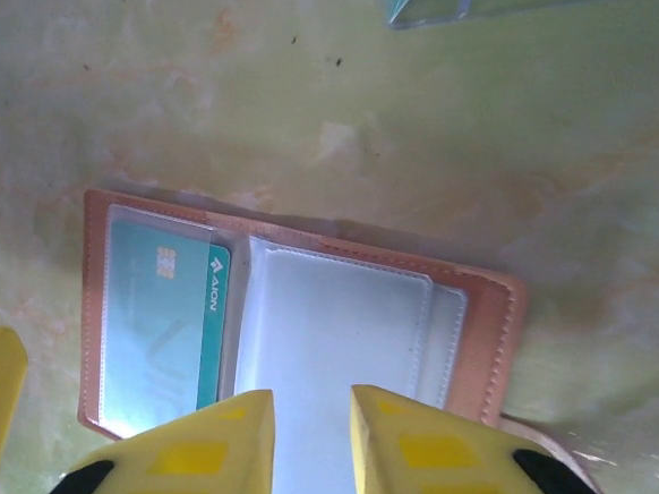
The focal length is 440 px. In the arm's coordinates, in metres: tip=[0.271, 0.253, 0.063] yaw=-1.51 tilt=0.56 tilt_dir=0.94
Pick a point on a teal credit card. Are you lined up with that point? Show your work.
Teal credit card: pixel (165, 297)
Going straight down, the gripper lands at: (379, 339)
Gap right in the picture ≈ -0.084 m
Gap up in the picture ≈ 0.007 m
Picture right, in the arm's axes = (cos(yaw), sin(yaw)) = (cos(-1.51), sin(-1.51)) = (0.061, -0.998)
Picture up, in the arm's axes = (-sin(yaw), cos(yaw)) = (0.998, 0.061)
Move = gap right · picture right + gap up · picture up = -0.084 · (0.061, -0.998) + 0.007 · (0.998, 0.061) = (0.002, 0.084) m
New position = tip + move = (0.271, 0.253) + (0.002, 0.084) = (0.273, 0.337) m
Distance to move = √(0.002² + 0.084²) = 0.084 m
Lined up (within 0.02 m)? 0.084 ≥ 0.02, so no
